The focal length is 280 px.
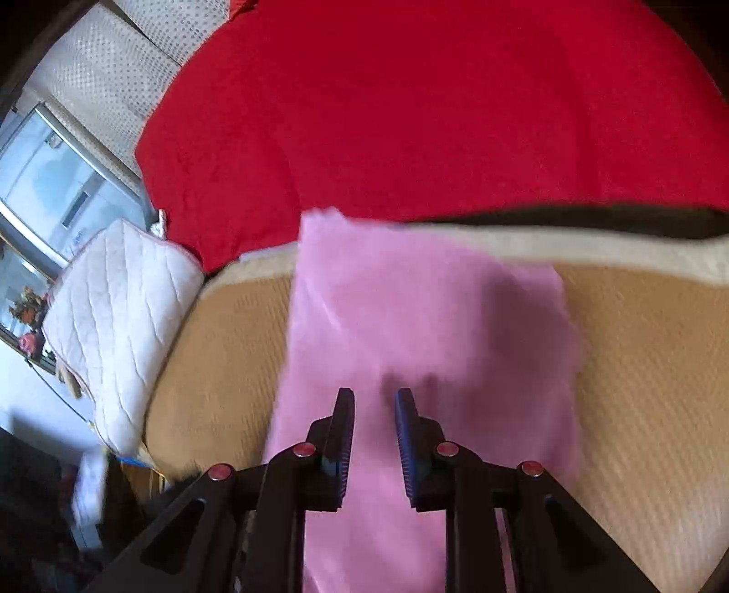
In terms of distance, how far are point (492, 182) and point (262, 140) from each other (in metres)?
0.360

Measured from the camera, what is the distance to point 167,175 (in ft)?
1.728

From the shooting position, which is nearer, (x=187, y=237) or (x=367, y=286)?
(x=367, y=286)

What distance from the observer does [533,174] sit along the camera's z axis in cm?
22.6

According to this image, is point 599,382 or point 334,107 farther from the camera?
point 334,107

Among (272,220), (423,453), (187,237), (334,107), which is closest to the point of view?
(423,453)

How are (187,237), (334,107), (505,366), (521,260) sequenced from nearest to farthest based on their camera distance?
(505,366) → (521,260) → (334,107) → (187,237)

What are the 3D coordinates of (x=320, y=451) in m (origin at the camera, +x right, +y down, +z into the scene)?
(-0.013, 0.036, 0.068)

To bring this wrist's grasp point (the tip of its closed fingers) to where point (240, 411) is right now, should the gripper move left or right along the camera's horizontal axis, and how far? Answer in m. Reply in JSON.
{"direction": "left", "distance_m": 0.156}

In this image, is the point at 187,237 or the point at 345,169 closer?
the point at 345,169

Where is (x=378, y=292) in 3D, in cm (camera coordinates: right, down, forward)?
(0.5, -1.5, 16.0)

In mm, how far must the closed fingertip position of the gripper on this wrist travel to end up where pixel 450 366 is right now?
45

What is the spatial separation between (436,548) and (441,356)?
108 mm

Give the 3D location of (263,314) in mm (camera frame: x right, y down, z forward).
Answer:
(-144, -6, 359)

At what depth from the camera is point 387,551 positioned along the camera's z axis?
11.3 centimetres

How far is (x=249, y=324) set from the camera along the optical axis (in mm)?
366

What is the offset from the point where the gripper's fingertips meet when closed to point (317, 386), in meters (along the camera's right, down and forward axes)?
(-0.034, 0.005, 0.039)

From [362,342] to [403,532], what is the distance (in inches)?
4.38

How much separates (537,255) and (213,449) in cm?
42.6

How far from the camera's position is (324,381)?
0.543ft

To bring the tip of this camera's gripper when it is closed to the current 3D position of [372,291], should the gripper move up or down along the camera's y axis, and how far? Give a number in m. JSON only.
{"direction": "up", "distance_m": 0.053}

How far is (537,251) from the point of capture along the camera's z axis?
22.1 centimetres

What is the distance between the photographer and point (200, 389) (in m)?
0.362

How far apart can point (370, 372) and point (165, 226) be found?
0.840 metres

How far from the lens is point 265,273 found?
16.34 inches

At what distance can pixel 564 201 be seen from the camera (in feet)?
0.716

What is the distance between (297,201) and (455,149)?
0.810ft
